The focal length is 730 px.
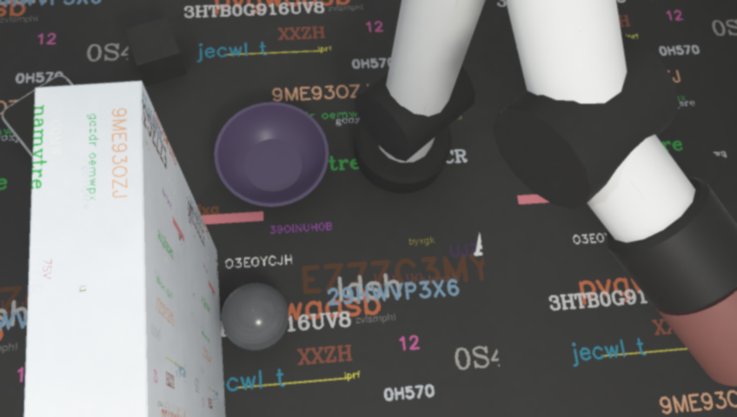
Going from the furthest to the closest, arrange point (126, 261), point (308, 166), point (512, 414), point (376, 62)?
point (376, 62) > point (308, 166) > point (512, 414) > point (126, 261)

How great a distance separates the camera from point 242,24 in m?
0.74

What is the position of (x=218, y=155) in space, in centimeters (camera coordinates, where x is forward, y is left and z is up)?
(66.2, 13.7, 4.8)

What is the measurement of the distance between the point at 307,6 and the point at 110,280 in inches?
19.39

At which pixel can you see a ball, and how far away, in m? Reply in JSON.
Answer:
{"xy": [255, 316], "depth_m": 0.591}

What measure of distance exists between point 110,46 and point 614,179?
0.53m

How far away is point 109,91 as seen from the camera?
36.3cm

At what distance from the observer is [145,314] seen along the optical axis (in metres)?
0.33

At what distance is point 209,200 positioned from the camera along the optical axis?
2.230ft

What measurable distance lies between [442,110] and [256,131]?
198 millimetres

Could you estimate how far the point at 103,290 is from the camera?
0.33 m

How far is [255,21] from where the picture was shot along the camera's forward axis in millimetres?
746

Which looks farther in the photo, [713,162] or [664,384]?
[713,162]

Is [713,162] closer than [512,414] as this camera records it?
No

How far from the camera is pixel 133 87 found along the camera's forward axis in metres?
0.36

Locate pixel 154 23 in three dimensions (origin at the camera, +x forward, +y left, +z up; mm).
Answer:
(690, 203, 176)

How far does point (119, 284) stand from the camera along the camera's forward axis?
0.33 metres

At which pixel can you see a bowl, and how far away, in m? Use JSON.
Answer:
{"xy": [271, 154], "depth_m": 0.695}

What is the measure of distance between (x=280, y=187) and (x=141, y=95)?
1.065ft
